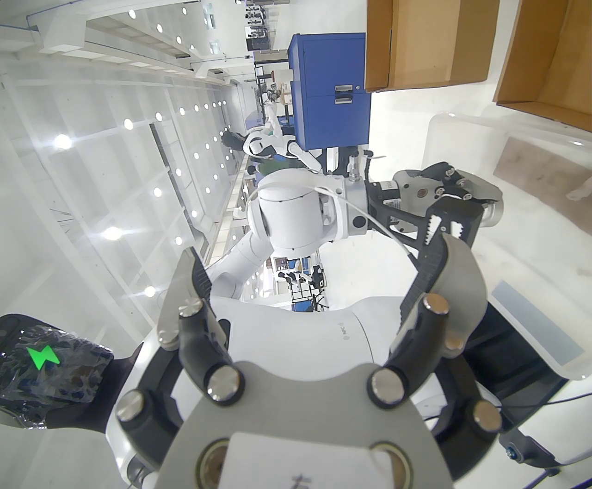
(1) Which is nearer in depth, the point at x=120, y=56 or the point at x=431, y=353?
Solution: The point at x=431, y=353.
(2) Which is nearer in depth, the point at x=421, y=355 or the point at x=86, y=88?
Solution: The point at x=421, y=355.
(3) Which is nearer in depth, the point at x=466, y=165 or the point at x=64, y=192?
Solution: The point at x=466, y=165.
(4) Camera-to-point at x=223, y=90 range?
Solution: 20 feet.
(5) How long would a straight line from the point at x=64, y=192 to the point at x=86, y=88 be?
Solution: 6 feet.
(6) The point at x=466, y=165 to the point at x=223, y=90, how far?
Solution: 24 feet.
